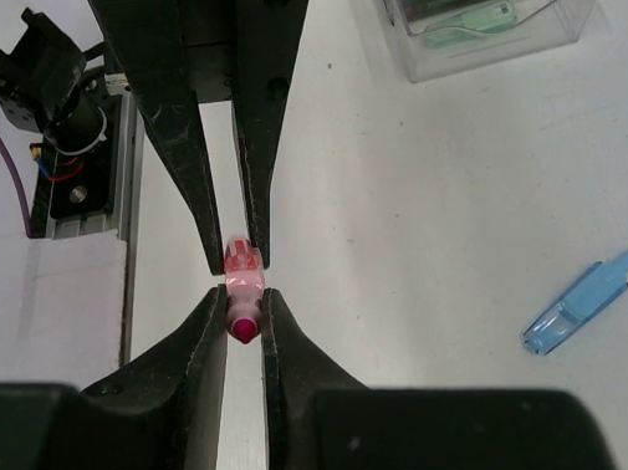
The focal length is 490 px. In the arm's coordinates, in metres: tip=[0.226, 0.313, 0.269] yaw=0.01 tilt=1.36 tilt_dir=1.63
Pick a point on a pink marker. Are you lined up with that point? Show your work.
Pink marker: pixel (244, 267)
Where the gripper would land if lowered vertically: (247, 298)
Gap right in the image ≈ -0.003 m
Gap up in the image ≈ 0.013 m
Image right, in the arm's axes = (cos(yaw), sin(yaw)) = (cos(0.01), sin(0.01)) = (1.000, 0.010)
Image up, in the arm's axes = (-sin(yaw), cos(yaw)) = (-0.010, 1.000)
Move = gap right × image right + gap up × image up = -0.003 × (1.000, 0.010) + 0.013 × (-0.010, 1.000) = (-0.003, 0.013) m
New position = tip + move = (0.226, 0.313) + (-0.003, 0.013) = (0.223, 0.326) m
Distance to move = √((-0.003)² + 0.013²) = 0.013 m
Lined up (within 0.02 m)? 0.013 < 0.02, so yes
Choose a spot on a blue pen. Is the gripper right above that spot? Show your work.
Blue pen: pixel (603, 281)
Where the gripper would land if lowered vertically: (247, 298)
Gap right in the image ≈ 0.199 m
Gap up in the image ≈ 0.081 m
Image right, in the arm's axes = (cos(yaw), sin(yaw)) = (cos(0.01), sin(0.01)) = (1.000, 0.010)
Image up, in the arm's axes = (-sin(yaw), cos(yaw)) = (-0.010, 1.000)
Move = gap right × image right + gap up × image up = 0.199 × (1.000, 0.010) + 0.081 × (-0.010, 1.000) = (0.198, 0.083) m
New position = tip + move = (0.226, 0.313) + (0.198, 0.083) = (0.424, 0.396) m
Distance to move = √(0.198² + 0.083²) = 0.215 m
Lined up (within 0.02 m)? 0.215 ≥ 0.02, so no
